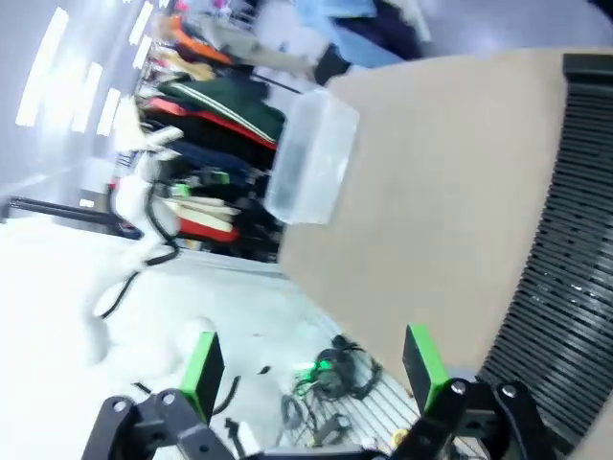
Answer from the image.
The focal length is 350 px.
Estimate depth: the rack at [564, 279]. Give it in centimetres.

~32.2 cm

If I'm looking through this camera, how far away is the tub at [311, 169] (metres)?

~0.753 m

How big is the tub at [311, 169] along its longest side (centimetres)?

~30.7 cm

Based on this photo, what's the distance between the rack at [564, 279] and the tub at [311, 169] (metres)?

~0.557 m

